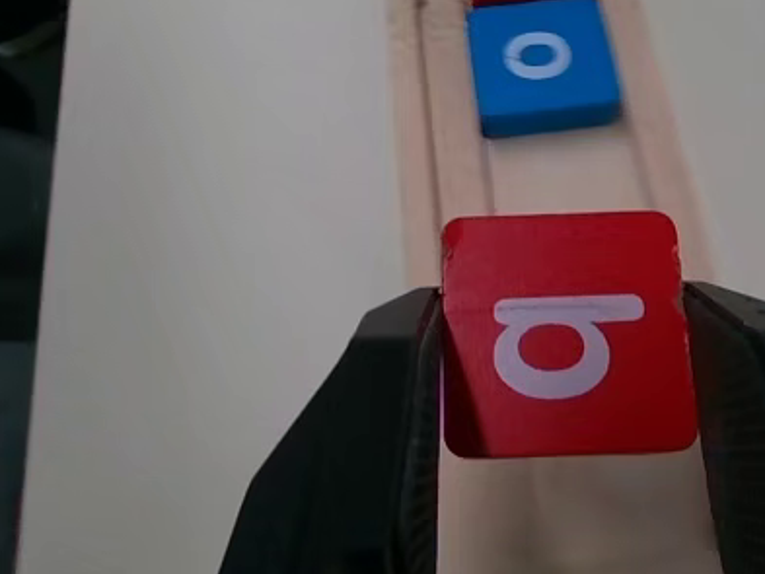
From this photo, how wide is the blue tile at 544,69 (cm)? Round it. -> about 3 centimetres
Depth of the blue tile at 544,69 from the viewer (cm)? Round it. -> about 15 centimetres
